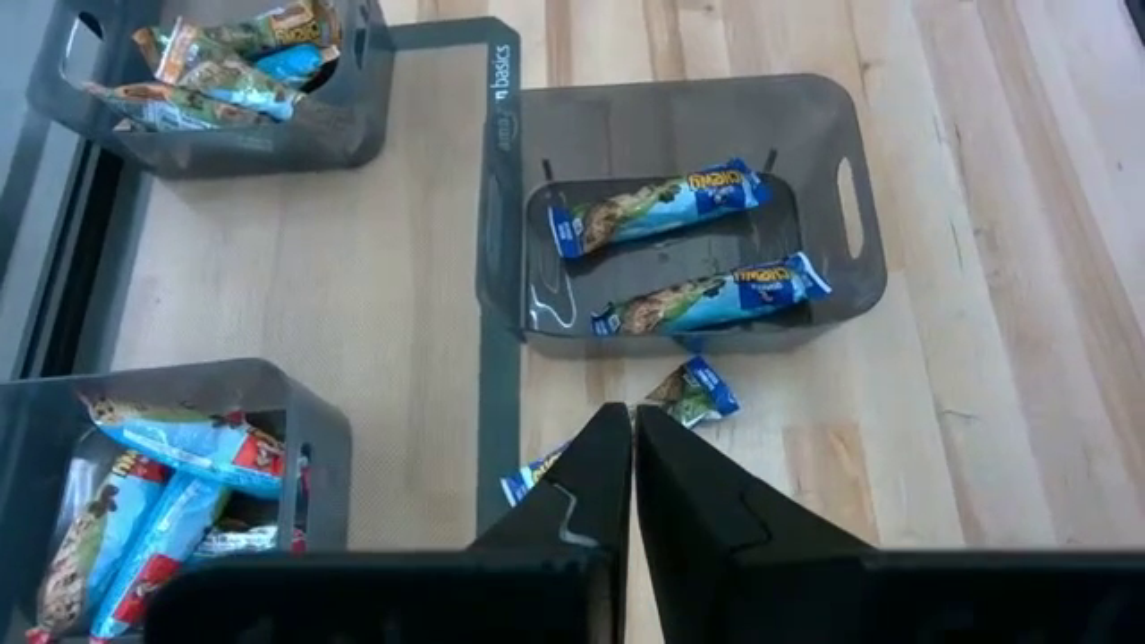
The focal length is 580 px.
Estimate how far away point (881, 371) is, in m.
0.334
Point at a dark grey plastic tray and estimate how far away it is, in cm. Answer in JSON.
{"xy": [627, 135], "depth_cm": 37.0}
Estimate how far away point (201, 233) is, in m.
0.398
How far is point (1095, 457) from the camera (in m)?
0.311
